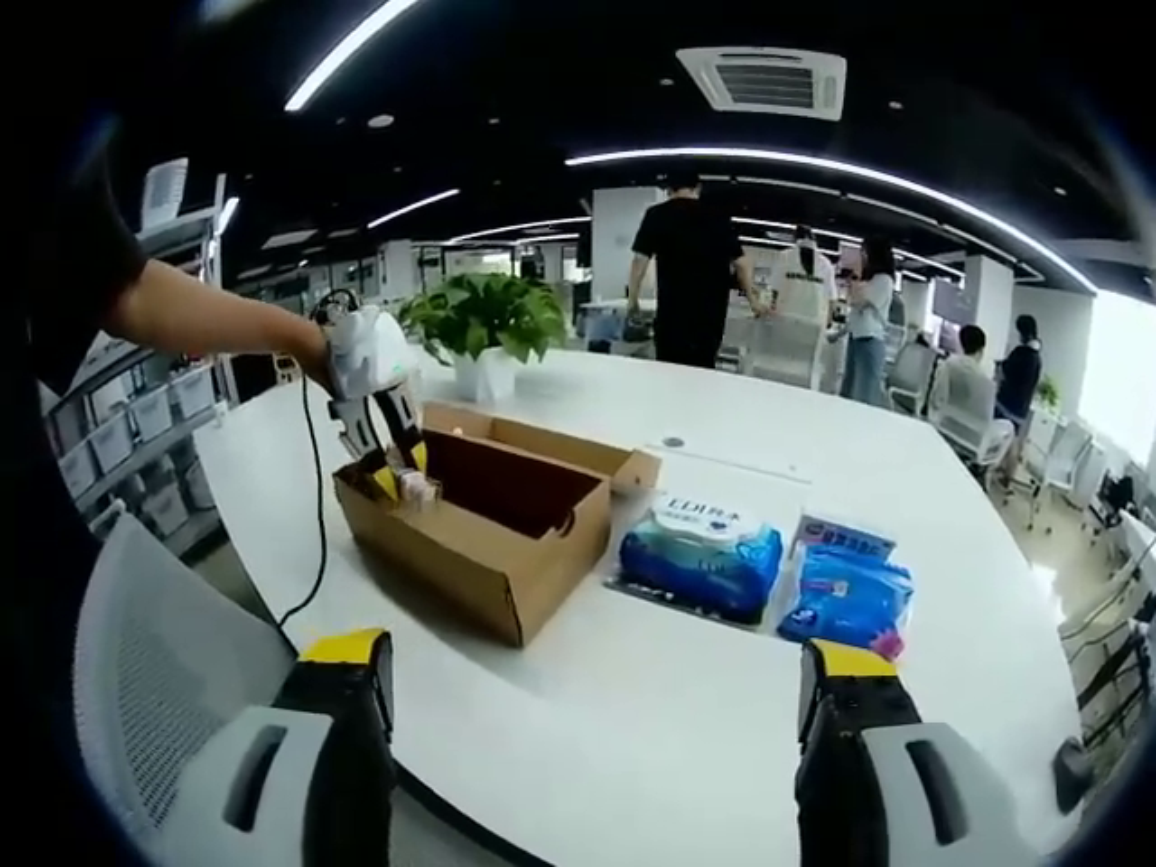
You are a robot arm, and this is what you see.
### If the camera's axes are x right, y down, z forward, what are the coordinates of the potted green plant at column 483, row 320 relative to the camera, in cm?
(-23.3, -29.7, 72.5)

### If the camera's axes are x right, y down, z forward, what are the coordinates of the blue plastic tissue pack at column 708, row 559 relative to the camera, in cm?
(9.9, 8.3, 32.0)

